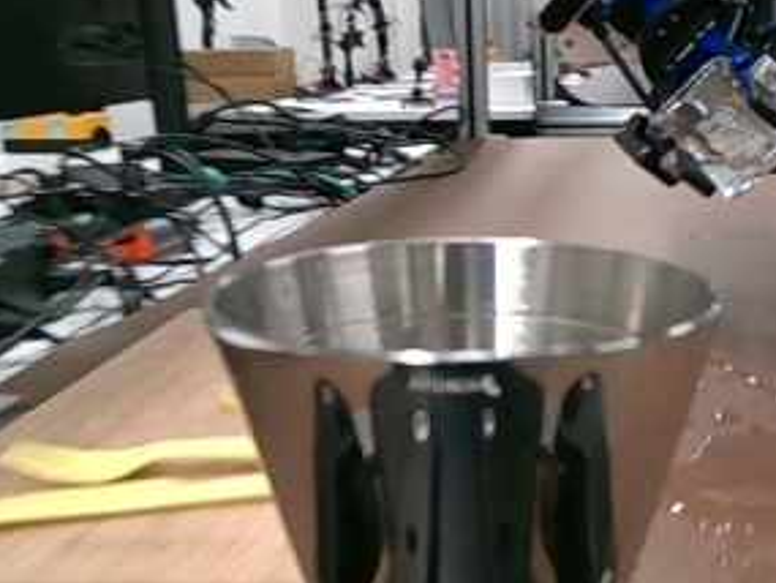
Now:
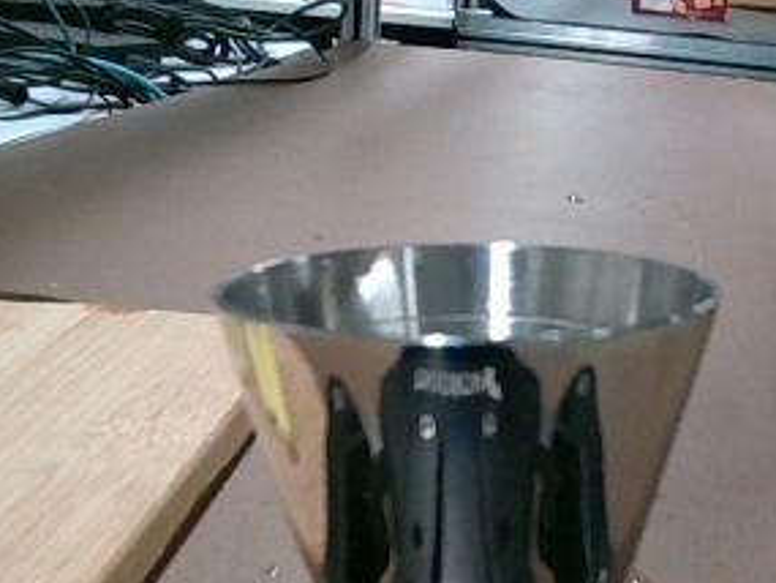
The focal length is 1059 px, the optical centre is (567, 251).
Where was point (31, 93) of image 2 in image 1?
[265, 201]
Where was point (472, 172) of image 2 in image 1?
[611, 225]
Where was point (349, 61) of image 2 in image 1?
[474, 155]
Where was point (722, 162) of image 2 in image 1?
out of view
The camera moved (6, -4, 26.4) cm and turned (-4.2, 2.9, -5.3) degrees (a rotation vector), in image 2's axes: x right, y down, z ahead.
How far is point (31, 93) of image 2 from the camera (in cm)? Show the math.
In image 1: (265, 201)
Lens distortion: small
Without the rotation = (265, 201) rotated by (4.2, -2.9, 5.3) degrees = (214, 91)
Parallax in x = 214 - 31 = 183 px
Pixels from centre = 214 - 567 = -353 px
Depth = (focal length * move right - pixels from centre * move ahead) / parallax = (1059 * 6 - (-353) * 26.4) / 183 = (6354 - (-9319.2)) / 183 = 15673.2 / 183 = 85.6 cm
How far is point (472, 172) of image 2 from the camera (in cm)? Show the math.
In image 1: (611, 225)
Lens distortion: small
Without the rotation = (611, 225) rotated by (4.2, -2.9, 5.3) degrees = (563, 149)
Parallax in x = 563 - 472 = 91 px
Pixels from centre = 563 - 567 = -4 px
Depth = (focal length * move right - pixels from centre * move ahead) / parallax = (1059 * 6 - (-4) * 26.4) / 91 = (6354 - (-105.6)) / 91 = 6459.6 / 91 = 71.0 cm
